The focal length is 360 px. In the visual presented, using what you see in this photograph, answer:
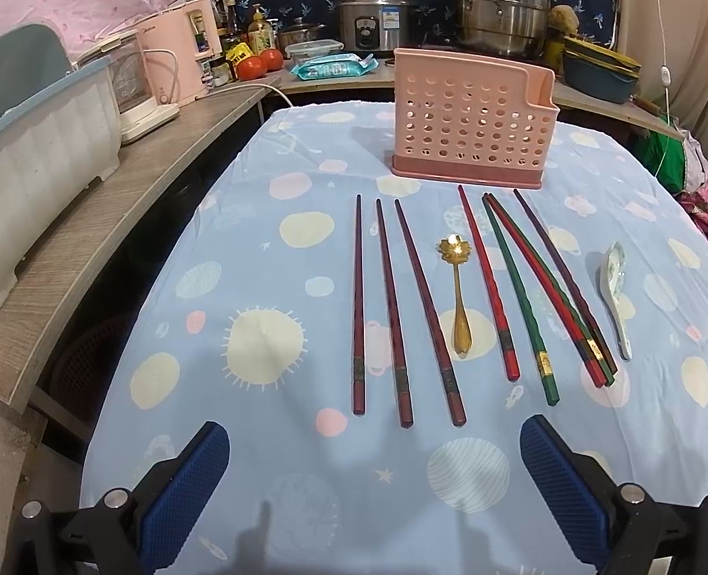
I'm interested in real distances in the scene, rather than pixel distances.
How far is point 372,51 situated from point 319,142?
2.087ft

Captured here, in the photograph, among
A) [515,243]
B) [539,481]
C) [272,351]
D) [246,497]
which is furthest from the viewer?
[515,243]

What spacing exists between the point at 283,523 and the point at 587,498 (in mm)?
165

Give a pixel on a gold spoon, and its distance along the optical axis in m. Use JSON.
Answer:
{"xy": [459, 294], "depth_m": 0.272}

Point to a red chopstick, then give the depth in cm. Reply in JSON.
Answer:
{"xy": [490, 282], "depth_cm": 27.5}

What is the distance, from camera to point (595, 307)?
252mm

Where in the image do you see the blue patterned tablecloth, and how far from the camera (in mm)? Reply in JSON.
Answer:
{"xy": [313, 549], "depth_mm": 154}

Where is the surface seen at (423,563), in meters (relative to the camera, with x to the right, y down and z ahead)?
(0.035, 0.145, 0.144)

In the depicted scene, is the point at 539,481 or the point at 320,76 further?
the point at 320,76

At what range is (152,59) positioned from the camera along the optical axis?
546mm

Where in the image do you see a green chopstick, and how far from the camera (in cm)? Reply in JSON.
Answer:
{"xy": [522, 299], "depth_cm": 25.9}

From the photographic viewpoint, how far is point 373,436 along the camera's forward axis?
0.653ft

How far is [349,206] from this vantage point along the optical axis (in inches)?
14.17

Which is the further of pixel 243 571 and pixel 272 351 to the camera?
pixel 272 351

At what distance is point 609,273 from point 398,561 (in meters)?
0.294

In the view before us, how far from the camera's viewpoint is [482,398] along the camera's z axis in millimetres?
211

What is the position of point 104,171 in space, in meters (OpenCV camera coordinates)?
(-0.367, -0.178, 0.411)

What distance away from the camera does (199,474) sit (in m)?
0.085

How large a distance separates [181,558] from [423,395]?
187 mm

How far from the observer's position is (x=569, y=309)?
0.249m

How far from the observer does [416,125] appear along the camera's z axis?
35.4 centimetres

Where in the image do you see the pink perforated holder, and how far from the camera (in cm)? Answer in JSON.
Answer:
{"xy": [473, 117], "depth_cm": 33.3}
